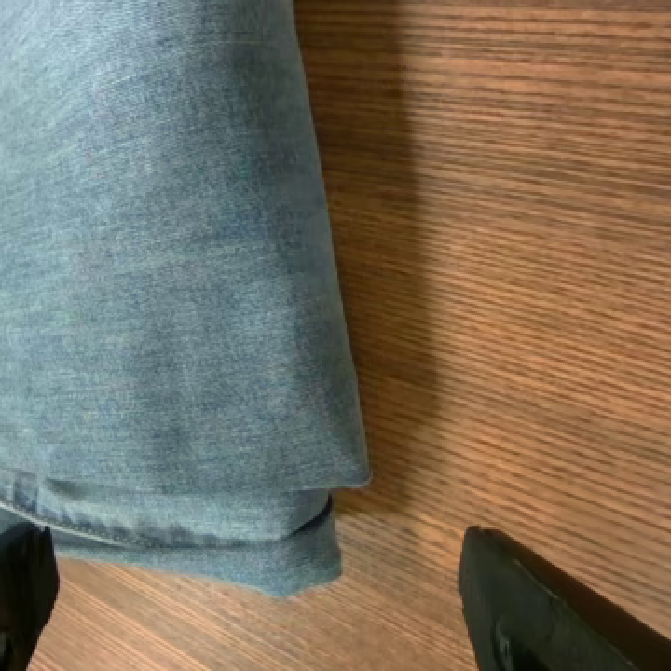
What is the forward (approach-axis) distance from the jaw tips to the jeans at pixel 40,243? The remaining forward travel before the fingers are even with the jeans at pixel 40,243 is 121 millimeters.
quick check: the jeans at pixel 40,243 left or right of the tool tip Measured against the claw, the jeans at pixel 40,243 lies left.
